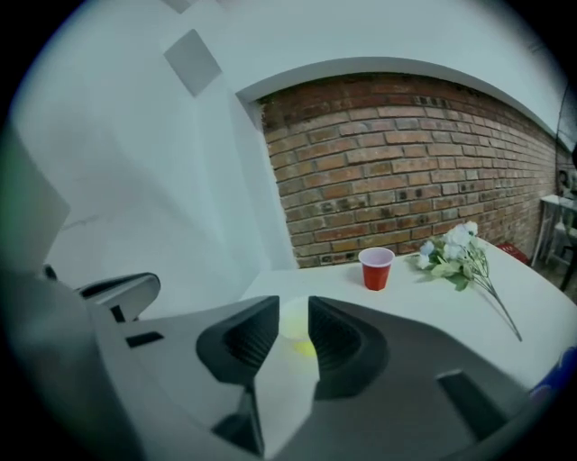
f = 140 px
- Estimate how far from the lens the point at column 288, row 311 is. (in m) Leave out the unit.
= 0.187
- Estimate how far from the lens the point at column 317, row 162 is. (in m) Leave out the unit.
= 0.499
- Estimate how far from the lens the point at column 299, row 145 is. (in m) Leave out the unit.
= 0.493
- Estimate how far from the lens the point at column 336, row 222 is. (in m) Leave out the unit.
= 0.551
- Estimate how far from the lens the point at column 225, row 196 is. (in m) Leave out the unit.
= 0.395
